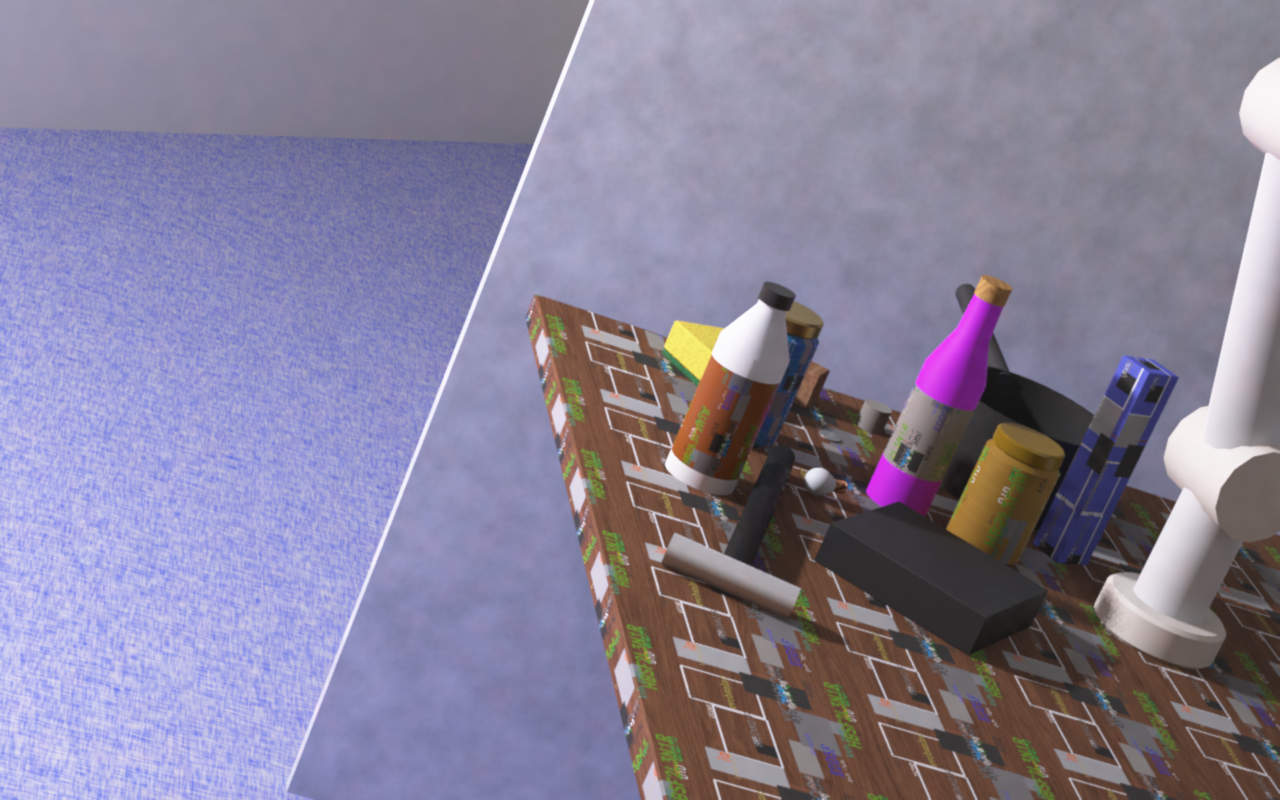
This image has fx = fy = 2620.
**Question:** Checking: how far is the bottle at [940, 406] from my camera right now?
a) 3.90 m
b) 2.38 m
**Answer:** b

**Question:** Which is nearer to the camera, would you say: the jar at [1007, 491] or the spot at pixel [1018, 255]?
a) the spot at pixel [1018, 255]
b) the jar at [1007, 491]
**Answer:** b

**Question:** Please identify which of the box at [1105, 460] and the spot at pixel [1166, 425] is nearest the camera.
a) the box at [1105, 460]
b) the spot at pixel [1166, 425]
**Answer:** a

**Question:** Distance from camera: which is greater, the cylinder at [873, 416] or the spot at pixel [223, 86]?
a) the cylinder at [873, 416]
b) the spot at pixel [223, 86]
**Answer:** b

**Question:** Estimate the distance from the camera to the spot at pixel [735, 331].
a) 2.25 m
b) 1.34 m
c) 0.80 m
d) 3.75 m
**Answer:** a

**Question:** Depth of the spot at pixel [969, 434] from the viewer?
a) 2.51 m
b) 0.24 m
c) 0.52 m
d) 1.14 m
**Answer:** a

**Question:** What distance separates the spot at pixel [594, 365] from the camera?
a) 1.47 m
b) 2.47 m
**Answer:** b

